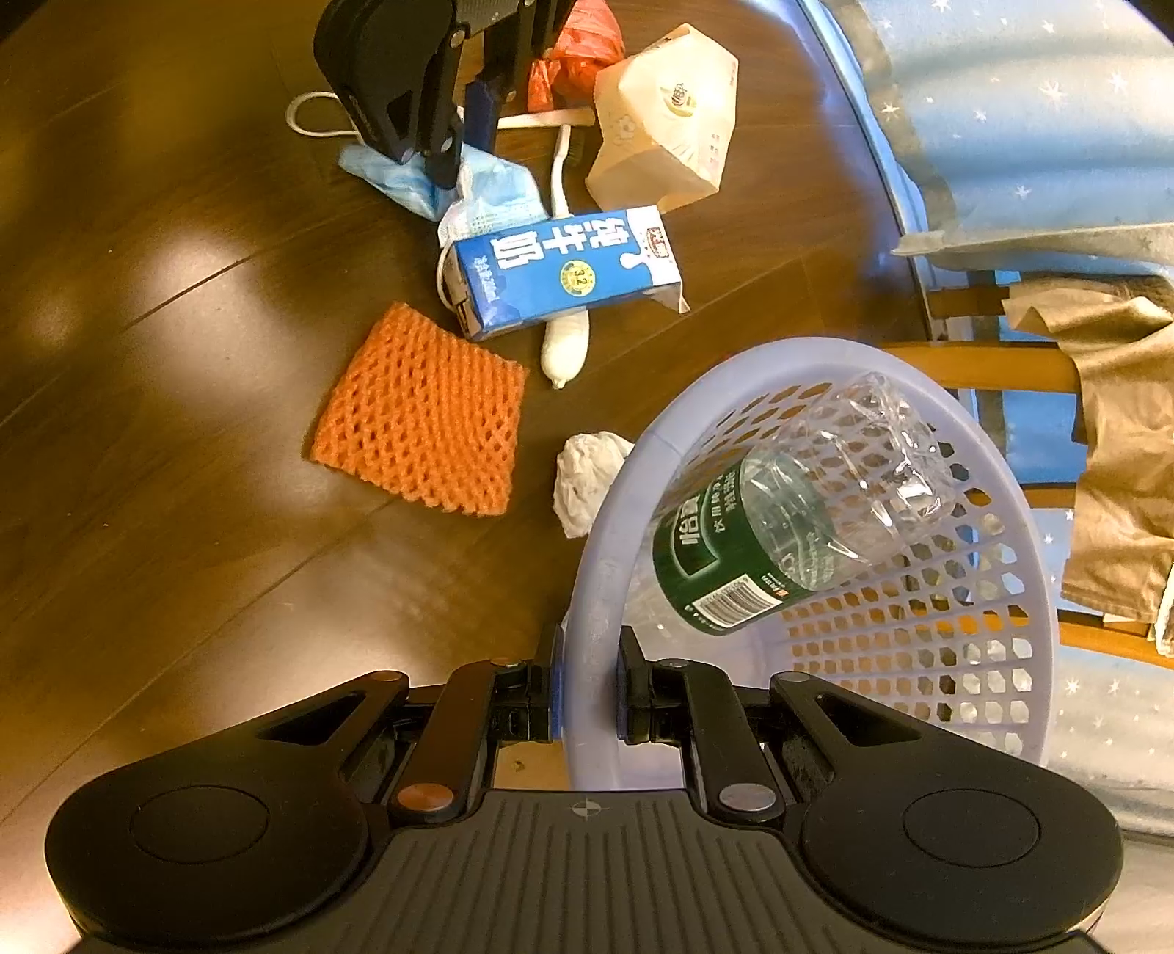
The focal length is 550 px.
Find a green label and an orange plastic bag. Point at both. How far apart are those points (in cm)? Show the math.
Green label: at (715, 571), depth ≈ 18.2 cm
Orange plastic bag: at (588, 44), depth ≈ 24.3 cm
Gap in the image plane ≈ 30.0 cm
Depth gap = 24.3 − 18.2 = 6.1 cm
Distance = √(gap in the image plane² + depth gap²) = √(30.0² + 6.1²) = 30.6 cm
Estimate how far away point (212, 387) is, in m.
0.201
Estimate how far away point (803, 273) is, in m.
0.478
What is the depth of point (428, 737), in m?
0.067
